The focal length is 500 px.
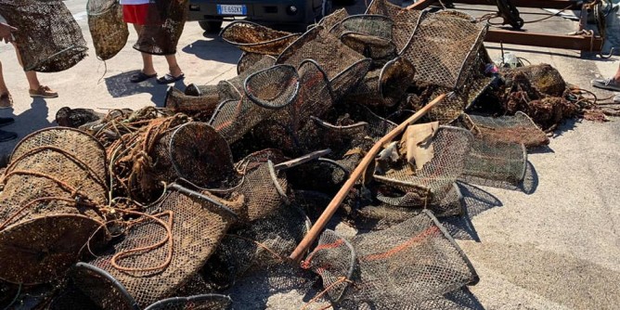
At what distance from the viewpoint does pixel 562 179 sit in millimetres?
4031

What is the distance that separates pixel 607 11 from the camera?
7.48 m

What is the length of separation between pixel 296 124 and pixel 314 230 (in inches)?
37.9

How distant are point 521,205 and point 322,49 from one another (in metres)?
2.02

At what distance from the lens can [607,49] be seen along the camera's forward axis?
7.72 meters

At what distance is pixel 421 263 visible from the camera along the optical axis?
2.76 m

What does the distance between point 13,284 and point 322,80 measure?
2.38 m

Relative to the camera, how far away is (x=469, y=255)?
125 inches

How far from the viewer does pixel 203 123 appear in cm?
318

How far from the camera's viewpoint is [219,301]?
259cm

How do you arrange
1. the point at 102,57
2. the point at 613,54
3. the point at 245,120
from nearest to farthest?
1. the point at 245,120
2. the point at 102,57
3. the point at 613,54

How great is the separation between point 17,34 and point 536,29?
26.9ft

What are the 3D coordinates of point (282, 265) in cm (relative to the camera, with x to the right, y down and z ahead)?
(-17, 67, 302)

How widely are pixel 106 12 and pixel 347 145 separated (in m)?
3.68

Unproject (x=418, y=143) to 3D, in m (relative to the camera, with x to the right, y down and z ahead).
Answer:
(0.82, -0.09, 3.79)

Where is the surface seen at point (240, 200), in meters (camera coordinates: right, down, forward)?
(-0.41, 0.27, 2.93)

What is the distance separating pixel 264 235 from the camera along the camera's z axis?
3.03m

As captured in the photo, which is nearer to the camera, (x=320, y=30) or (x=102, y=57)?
(x=320, y=30)

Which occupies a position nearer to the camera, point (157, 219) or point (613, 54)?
point (157, 219)

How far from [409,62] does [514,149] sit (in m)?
1.15

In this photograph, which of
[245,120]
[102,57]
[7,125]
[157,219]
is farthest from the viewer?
[102,57]

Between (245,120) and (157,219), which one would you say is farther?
(245,120)

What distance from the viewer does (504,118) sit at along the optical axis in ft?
15.6
